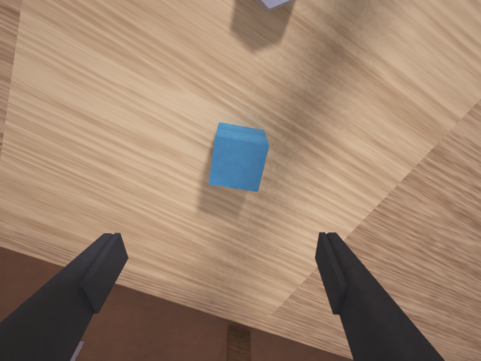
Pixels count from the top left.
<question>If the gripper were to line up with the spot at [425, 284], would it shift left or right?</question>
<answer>Right</answer>
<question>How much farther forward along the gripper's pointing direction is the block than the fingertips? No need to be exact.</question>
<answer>10 cm</answer>
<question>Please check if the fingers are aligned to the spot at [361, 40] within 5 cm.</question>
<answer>No</answer>
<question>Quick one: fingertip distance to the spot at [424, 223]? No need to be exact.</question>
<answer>27 cm</answer>
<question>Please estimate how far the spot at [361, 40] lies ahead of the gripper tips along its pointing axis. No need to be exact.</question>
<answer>15 cm</answer>
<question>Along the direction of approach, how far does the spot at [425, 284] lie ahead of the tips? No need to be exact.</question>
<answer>14 cm</answer>
